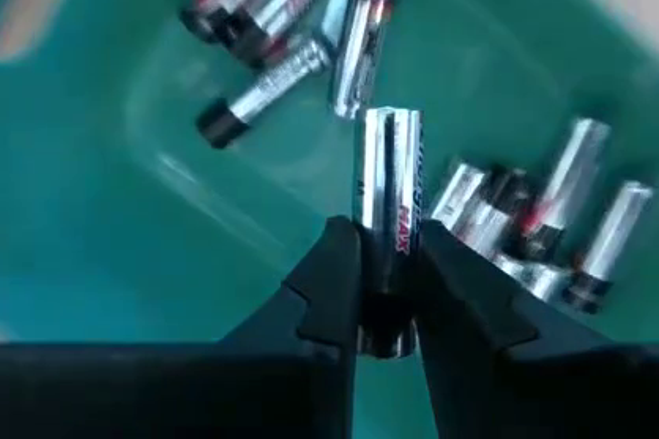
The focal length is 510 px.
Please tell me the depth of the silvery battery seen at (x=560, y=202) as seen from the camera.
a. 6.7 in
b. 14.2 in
a
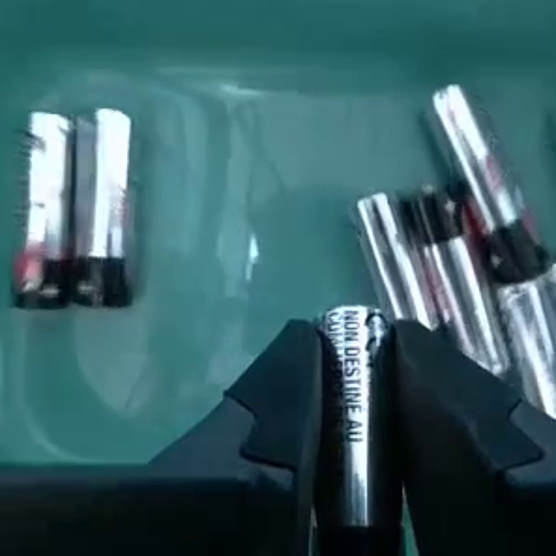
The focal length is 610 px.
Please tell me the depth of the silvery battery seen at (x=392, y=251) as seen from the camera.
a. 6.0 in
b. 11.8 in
a
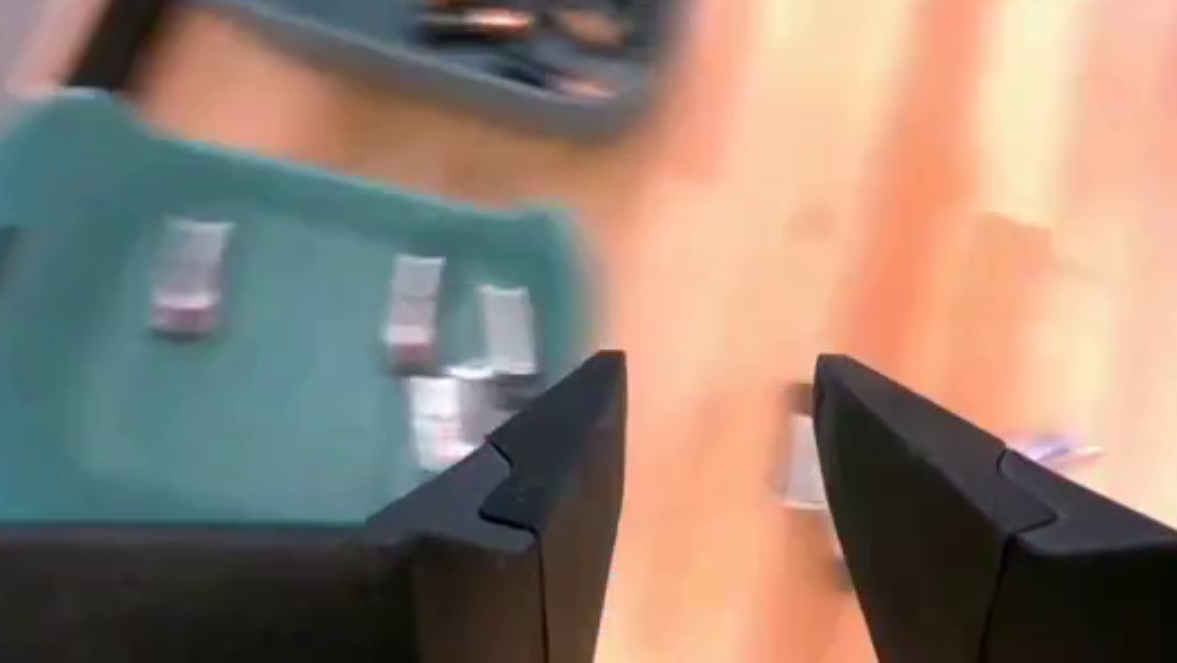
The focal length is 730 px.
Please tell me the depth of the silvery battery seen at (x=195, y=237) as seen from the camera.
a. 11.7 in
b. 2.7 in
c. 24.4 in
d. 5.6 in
a
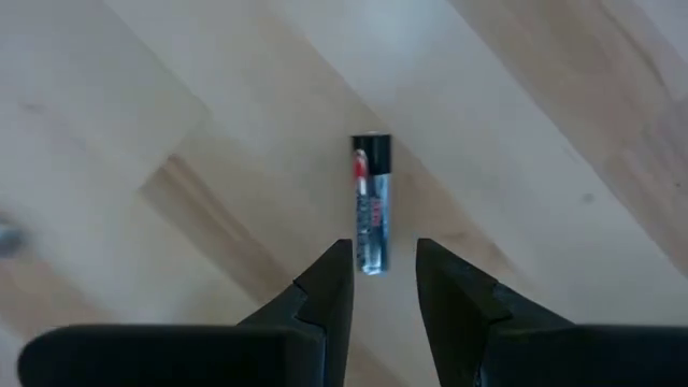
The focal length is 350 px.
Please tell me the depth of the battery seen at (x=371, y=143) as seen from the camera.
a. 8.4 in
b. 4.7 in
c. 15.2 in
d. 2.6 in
b
